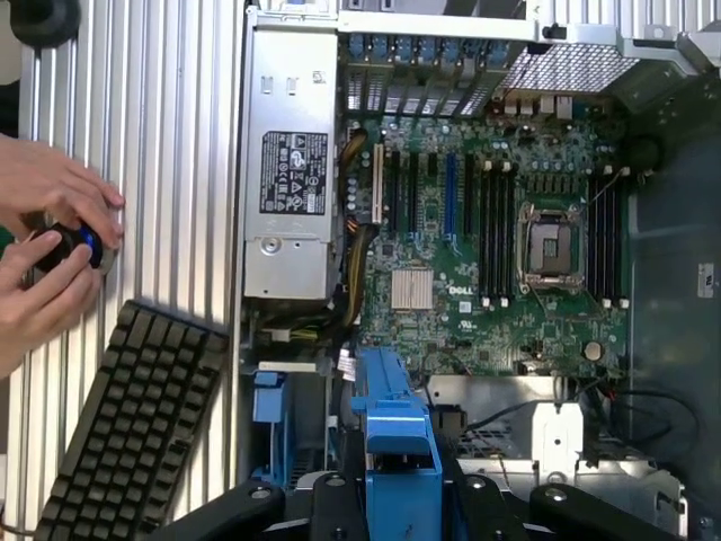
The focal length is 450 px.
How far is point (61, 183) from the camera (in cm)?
44.9
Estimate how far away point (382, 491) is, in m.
0.100
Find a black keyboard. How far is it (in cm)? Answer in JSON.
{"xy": [159, 372], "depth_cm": 46.1}
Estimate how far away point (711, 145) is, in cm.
38.4
